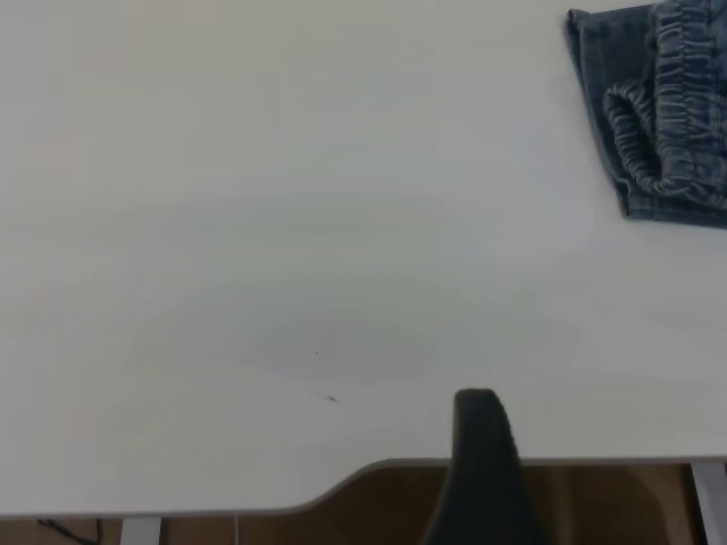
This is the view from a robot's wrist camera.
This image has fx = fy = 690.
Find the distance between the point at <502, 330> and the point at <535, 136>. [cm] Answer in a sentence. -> The actual distance between the point at <502, 330> and the point at <535, 136> is close to 16.1 cm.
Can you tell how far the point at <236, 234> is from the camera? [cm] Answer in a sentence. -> Along the camera's viewing axis, the point at <236, 234> is 46.6 cm out.
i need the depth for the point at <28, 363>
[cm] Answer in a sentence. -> The distance from the camera to the point at <28, 363> is 41.7 cm.
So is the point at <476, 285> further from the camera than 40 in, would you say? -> No
